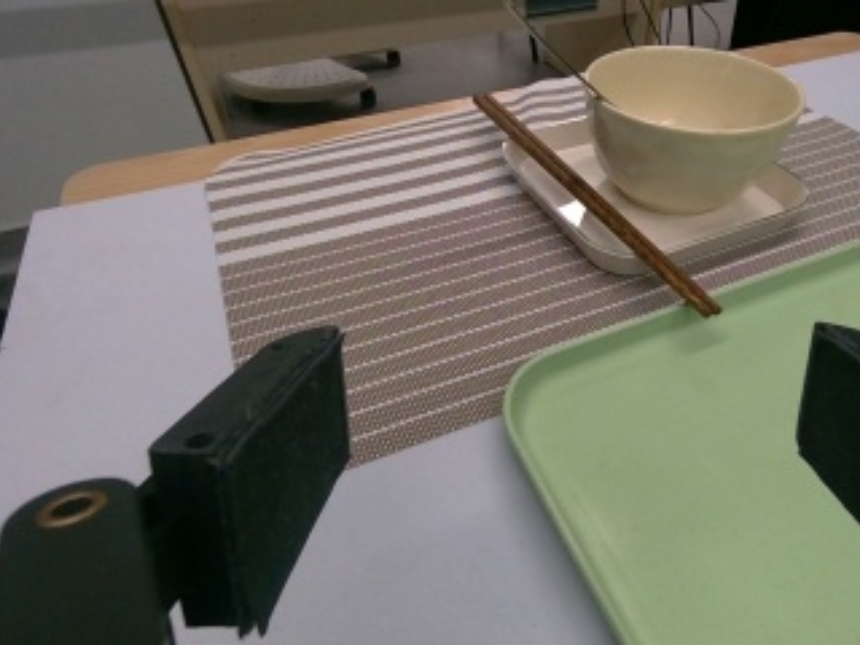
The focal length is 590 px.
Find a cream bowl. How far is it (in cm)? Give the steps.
Pixel: (654, 124)
Opposite edges: (592, 129), (791, 129)
Apparent size = 791 − 592 = 199 px
True size ≈ 10.1 cm
Distance = focal length × true size / apparent size = 590 × 10.1 / 199 = 29.9 cm
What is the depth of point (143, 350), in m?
0.27
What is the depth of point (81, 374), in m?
0.26
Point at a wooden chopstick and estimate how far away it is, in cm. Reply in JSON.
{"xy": [522, 138], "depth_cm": 36.8}
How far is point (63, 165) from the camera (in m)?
1.20
